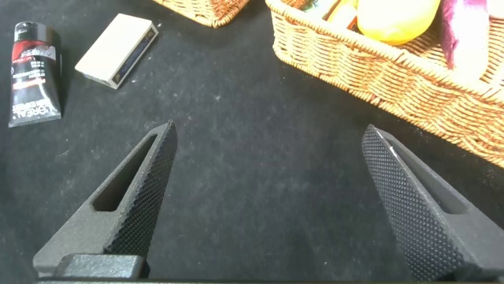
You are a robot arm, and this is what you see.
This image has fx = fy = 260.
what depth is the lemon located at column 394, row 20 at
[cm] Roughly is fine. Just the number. 22
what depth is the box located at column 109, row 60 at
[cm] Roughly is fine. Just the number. 30
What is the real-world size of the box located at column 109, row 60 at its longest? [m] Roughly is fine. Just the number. 0.10
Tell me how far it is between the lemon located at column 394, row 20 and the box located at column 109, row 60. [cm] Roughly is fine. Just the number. 31
